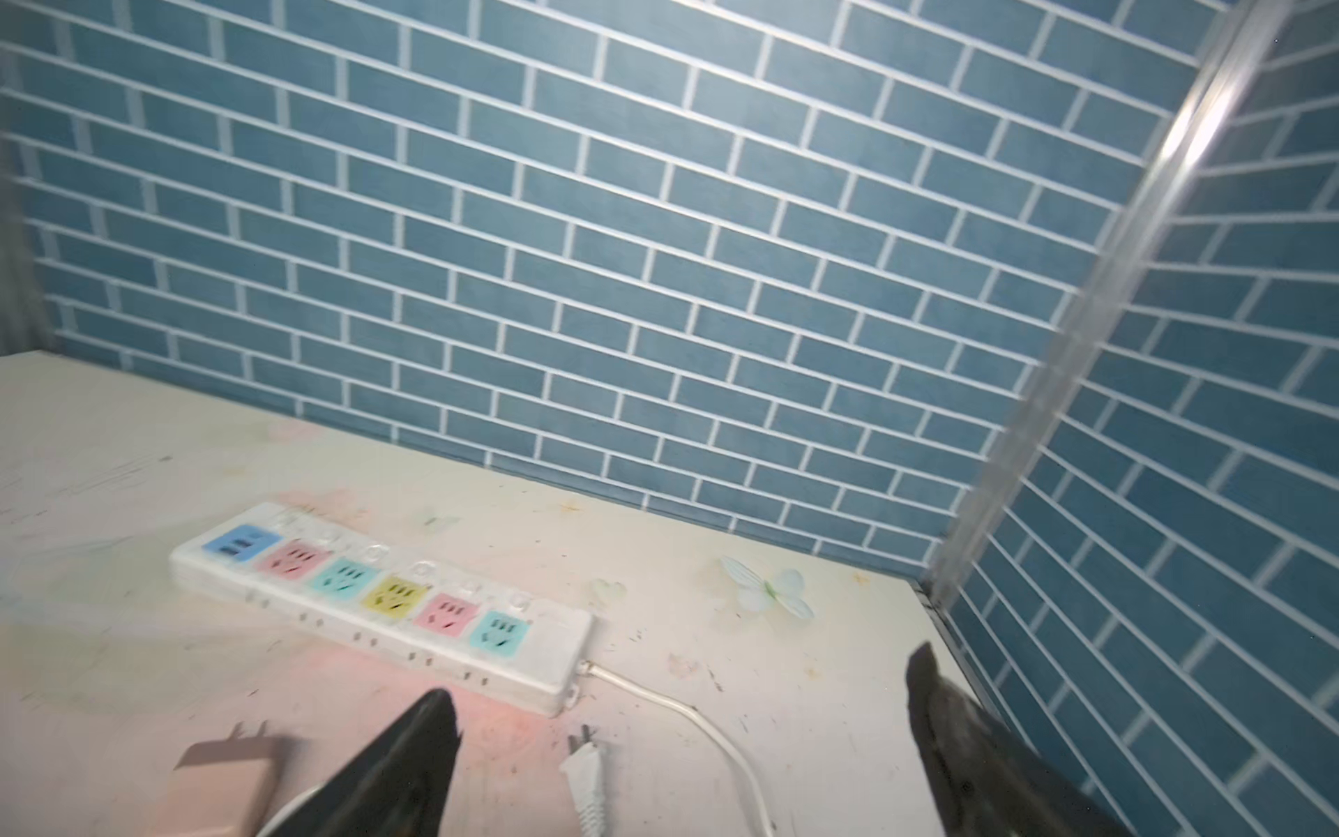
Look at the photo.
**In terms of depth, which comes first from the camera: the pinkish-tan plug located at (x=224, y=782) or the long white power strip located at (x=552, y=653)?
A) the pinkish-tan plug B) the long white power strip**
A

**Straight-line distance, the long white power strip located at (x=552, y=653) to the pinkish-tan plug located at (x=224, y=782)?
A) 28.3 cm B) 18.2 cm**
B

